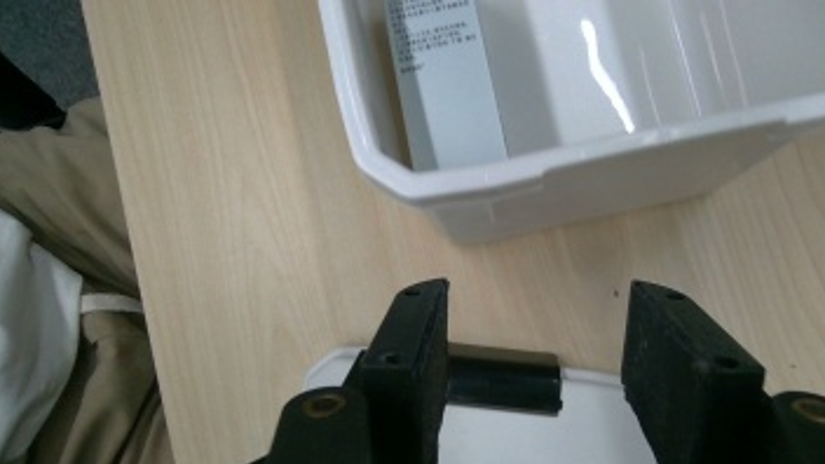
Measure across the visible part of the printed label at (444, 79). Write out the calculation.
Physical span ≈ 3.3 cm
Endpoints: (400, 88), (488, 72)
Apparent span = √((488 - 400)² + (88 - 72)²) = 89 px
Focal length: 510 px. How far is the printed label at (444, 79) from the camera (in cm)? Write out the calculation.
Distance from the camera = focal length · physical span / apparent span = 510 · 3.3 / 89 = 18.9 cm
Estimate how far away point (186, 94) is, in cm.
28.6
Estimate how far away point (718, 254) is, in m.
0.273
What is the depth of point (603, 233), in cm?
27.5
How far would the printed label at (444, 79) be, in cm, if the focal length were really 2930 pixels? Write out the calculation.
Distance from the camera = focal length · physical span / apparent span = 2930 · 3.3 / 89 = 108.6 cm
